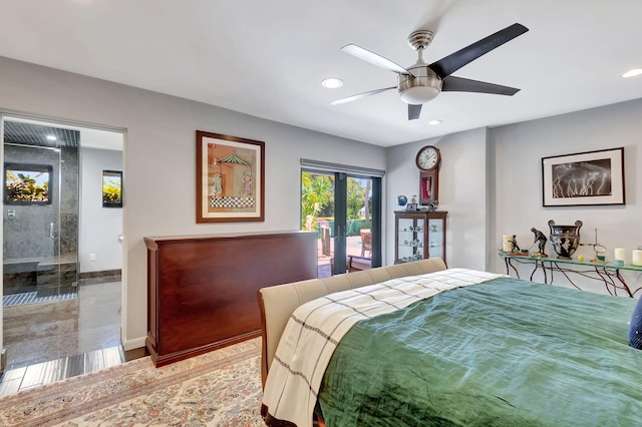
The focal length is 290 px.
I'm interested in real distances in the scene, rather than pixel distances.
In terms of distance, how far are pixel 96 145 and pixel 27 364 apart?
12.9 feet

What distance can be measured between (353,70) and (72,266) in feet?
16.4

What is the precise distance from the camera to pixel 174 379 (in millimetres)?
2186

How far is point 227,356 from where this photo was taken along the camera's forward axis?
2.55 metres

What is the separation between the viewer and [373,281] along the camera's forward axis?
6.94 ft

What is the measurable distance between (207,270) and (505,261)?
3656mm

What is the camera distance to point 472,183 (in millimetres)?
3920

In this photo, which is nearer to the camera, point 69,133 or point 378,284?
point 378,284

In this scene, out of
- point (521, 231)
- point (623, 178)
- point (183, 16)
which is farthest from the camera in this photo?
point (521, 231)

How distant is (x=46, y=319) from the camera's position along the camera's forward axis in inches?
133

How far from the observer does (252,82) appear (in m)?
2.53

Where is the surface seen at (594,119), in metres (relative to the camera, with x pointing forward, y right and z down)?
(3.15, 3.02, -1.04)

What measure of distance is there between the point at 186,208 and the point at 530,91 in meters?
3.56

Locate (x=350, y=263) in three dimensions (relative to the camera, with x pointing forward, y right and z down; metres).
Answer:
(4.90, 0.51, 0.85)

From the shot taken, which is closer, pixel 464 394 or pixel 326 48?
pixel 464 394

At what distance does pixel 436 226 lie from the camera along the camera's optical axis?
166 inches

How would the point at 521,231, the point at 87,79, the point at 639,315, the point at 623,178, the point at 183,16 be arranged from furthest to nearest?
1. the point at 521,231
2. the point at 623,178
3. the point at 87,79
4. the point at 183,16
5. the point at 639,315

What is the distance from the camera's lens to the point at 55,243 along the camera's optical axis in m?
4.46

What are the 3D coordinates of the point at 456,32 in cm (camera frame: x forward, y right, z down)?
(181, 86, -115)

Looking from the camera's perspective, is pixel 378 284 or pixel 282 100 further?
pixel 282 100

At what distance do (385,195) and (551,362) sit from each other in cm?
412

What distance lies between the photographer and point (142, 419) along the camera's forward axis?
176 centimetres

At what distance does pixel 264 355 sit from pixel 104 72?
2.56 m
